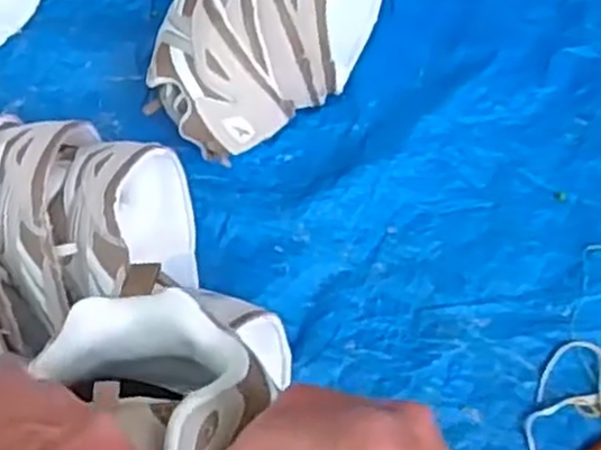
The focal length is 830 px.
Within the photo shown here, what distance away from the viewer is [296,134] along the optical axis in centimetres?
82.0

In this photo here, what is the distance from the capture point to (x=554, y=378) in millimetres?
748

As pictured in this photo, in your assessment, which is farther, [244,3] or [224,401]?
[244,3]

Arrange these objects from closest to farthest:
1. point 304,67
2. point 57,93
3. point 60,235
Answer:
point 60,235
point 304,67
point 57,93

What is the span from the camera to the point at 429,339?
2.476ft

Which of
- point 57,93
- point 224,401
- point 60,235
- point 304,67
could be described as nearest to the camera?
point 224,401

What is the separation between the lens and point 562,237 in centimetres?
80.3

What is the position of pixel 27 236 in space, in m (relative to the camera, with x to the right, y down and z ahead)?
(-0.210, 0.009, 0.621)

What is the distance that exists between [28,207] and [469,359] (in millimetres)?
397

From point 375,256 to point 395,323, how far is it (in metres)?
0.064

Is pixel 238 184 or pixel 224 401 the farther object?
pixel 238 184

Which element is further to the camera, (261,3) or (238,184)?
(238,184)

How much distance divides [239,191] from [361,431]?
51.3cm

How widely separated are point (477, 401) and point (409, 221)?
168mm

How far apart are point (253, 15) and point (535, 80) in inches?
12.41

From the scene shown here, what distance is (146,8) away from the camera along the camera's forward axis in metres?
0.862

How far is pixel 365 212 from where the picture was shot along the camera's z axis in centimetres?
78.7

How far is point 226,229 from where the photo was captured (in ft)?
2.537

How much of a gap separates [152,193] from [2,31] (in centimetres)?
26.3

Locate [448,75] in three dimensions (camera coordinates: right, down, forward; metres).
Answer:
(0.147, -0.151, 0.853)

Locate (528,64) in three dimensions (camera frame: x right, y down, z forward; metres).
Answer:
(0.225, -0.162, 0.859)

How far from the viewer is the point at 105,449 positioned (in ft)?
0.887

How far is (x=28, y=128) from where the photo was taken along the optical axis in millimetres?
661
